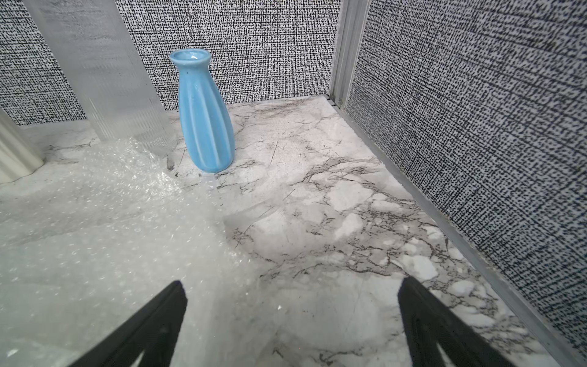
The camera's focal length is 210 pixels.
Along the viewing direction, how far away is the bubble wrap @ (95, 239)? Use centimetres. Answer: About 20.8 centimeters
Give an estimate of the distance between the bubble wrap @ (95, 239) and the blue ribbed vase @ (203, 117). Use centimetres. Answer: About 15.8 centimeters
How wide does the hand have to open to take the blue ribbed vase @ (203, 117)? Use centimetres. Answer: About 5.0 centimeters
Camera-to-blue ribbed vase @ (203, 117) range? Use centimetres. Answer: About 21.9 centimeters
